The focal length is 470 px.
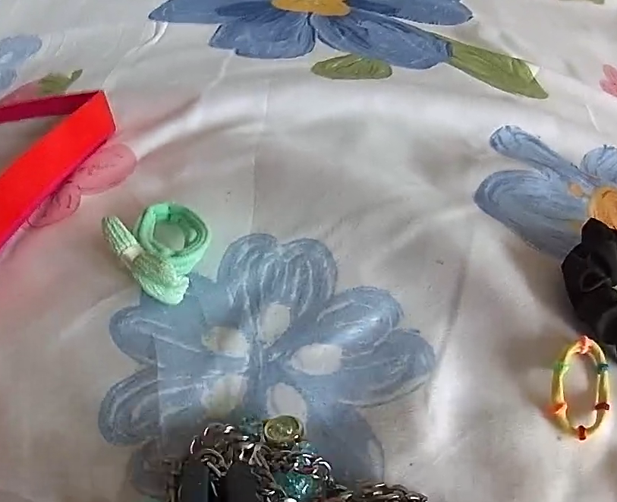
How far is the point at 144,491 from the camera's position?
0.378ft

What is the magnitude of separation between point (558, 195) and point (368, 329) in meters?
0.139

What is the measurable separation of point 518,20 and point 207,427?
1.470 ft

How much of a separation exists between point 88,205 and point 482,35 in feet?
1.132

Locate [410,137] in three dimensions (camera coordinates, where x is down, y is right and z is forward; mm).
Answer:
(-63, 57, 249)

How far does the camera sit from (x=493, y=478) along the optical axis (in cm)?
12.3

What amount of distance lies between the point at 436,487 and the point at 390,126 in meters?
0.191

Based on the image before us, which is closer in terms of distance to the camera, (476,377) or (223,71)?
(476,377)

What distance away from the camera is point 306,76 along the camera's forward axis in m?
0.285

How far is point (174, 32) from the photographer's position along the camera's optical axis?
0.355m

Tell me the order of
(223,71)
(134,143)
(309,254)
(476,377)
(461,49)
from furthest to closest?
(461,49) > (223,71) > (134,143) > (309,254) > (476,377)

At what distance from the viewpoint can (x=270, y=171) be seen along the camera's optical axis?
0.699 ft

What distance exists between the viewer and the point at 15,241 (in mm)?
194

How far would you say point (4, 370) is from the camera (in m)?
0.141

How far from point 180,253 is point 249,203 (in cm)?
4.8

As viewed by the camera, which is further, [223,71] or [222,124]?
[223,71]

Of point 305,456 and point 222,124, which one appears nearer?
point 305,456

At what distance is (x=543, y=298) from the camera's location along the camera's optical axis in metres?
0.164

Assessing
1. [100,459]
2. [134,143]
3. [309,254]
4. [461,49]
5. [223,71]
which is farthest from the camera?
[461,49]

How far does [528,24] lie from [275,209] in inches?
14.28

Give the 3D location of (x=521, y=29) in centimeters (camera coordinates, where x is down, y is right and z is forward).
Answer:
(-21.4, 20.6, 37.4)

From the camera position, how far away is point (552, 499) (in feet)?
0.386

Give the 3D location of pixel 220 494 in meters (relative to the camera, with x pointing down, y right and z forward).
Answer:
(0.058, -0.020, 0.100)
